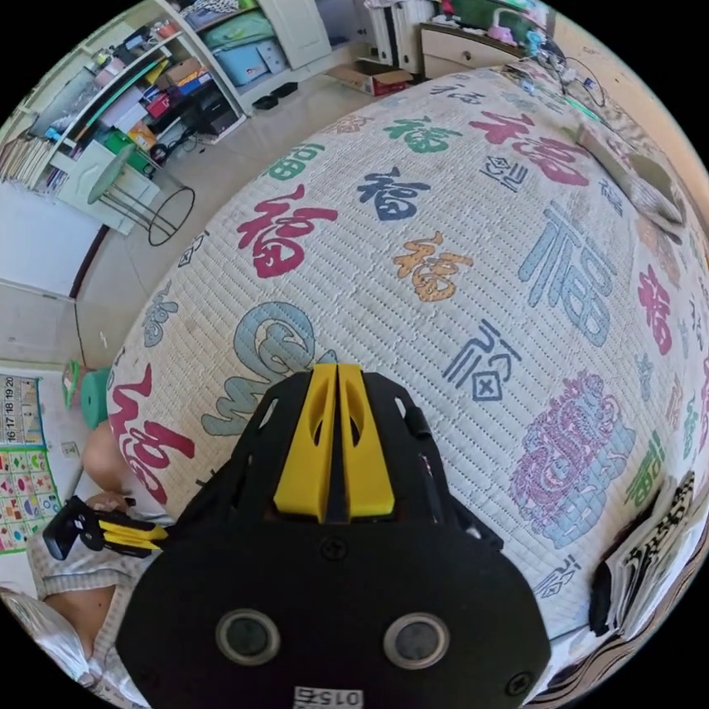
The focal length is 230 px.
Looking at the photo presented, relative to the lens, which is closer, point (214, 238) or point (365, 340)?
point (365, 340)

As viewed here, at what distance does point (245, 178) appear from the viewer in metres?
0.867

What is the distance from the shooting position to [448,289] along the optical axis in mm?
203

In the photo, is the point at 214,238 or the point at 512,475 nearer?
the point at 512,475

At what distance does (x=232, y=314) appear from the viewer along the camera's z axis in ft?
0.785

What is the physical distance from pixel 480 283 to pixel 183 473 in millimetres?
398

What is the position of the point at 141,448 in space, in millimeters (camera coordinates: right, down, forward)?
(-297, 127, 220)

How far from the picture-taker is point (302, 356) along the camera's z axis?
0.222 meters

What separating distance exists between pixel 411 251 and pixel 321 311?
10.7cm

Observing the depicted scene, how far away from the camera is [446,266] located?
0.206 m

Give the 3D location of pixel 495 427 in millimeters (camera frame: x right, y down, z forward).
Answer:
(128, 63, 181)

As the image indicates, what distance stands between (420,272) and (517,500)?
9.56 inches

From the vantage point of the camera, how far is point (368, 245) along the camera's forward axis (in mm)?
224

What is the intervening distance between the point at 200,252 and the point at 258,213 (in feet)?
0.312

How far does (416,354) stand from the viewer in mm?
203

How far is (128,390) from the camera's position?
0.232 metres

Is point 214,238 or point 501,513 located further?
point 214,238

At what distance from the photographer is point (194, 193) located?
91.7 cm

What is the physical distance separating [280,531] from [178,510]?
325 millimetres

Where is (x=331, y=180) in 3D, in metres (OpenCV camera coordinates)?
(-0.025, -0.219, 0.246)

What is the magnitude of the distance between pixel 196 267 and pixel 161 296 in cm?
7.2
